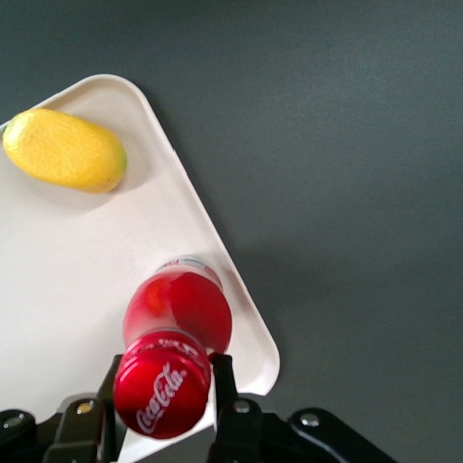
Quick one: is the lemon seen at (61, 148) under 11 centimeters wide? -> yep
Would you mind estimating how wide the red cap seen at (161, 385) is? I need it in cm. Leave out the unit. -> 2.6
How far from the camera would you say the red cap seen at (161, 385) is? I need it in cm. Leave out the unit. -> 10.7
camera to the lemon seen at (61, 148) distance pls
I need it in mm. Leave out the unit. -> 249
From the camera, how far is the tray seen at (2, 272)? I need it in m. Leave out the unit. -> 0.297
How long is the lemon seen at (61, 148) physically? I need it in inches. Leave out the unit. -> 3.2
